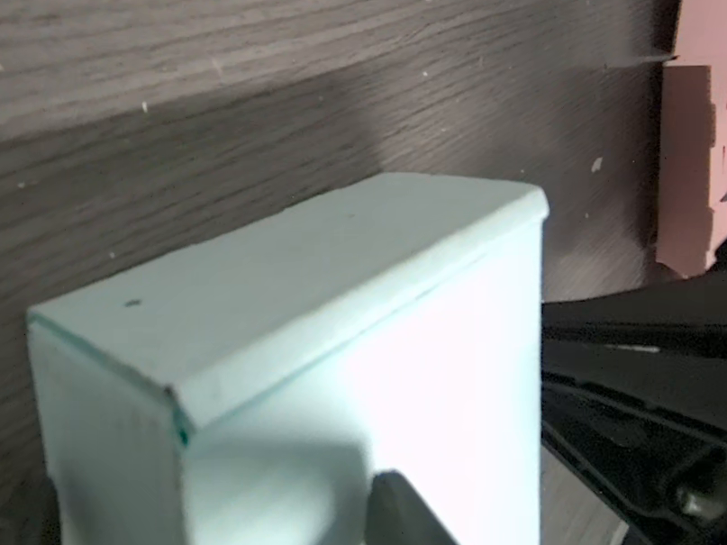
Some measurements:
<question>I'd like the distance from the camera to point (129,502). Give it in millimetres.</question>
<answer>81</answer>
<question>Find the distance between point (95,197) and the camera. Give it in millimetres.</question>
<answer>97</answer>
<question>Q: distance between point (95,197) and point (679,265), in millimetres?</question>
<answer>336</answer>
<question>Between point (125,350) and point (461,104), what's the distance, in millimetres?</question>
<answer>145</answer>
